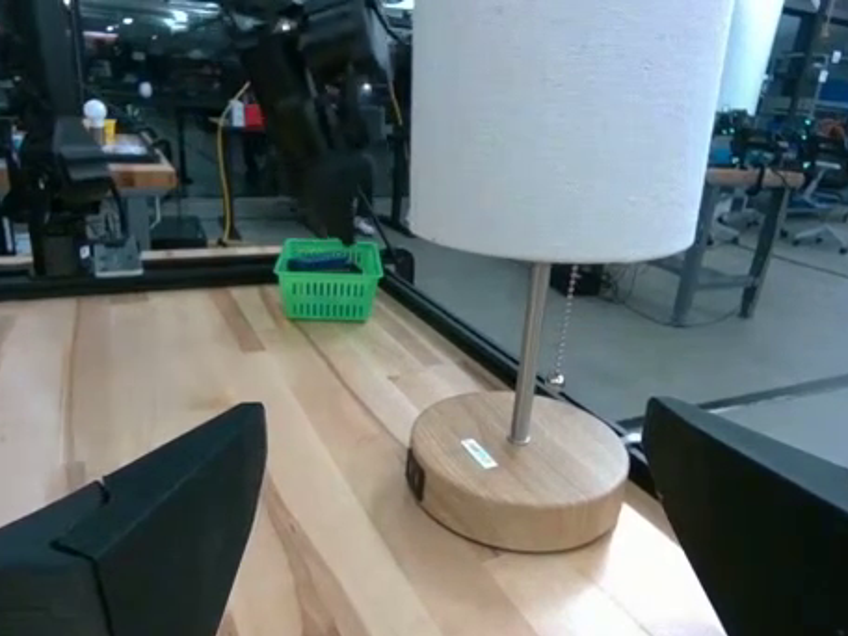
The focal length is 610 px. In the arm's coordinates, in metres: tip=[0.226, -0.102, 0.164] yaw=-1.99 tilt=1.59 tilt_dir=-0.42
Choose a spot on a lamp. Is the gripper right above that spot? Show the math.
Lamp: pixel (568, 86)
Going straight down, the gripper lands: below the image
Error right in the image ≈ 0.052 m
Error up in the image ≈ 0.174 m
Image right, in the arm's axes = (cos(yaw), sin(yaw)) = (cos(-1.99), sin(-1.99)) = (-0.407, -0.913)
Image up, in the arm's axes = (-sin(yaw), cos(yaw)) = (0.913, -0.407)
Move = error right · image right + error up · image up = 0.052 · (-0.407, -0.913) + 0.174 · (0.913, -0.407) = (0.138, -0.118) m
New position = tip + move = (0.226, -0.102) + (0.138, -0.118) = (0.364, -0.220) m
Length of the move = √(0.138² + (-0.118)²) = 0.182 m
Lined up (within 0.02 m)? 0.182 ≥ 0.02, so no
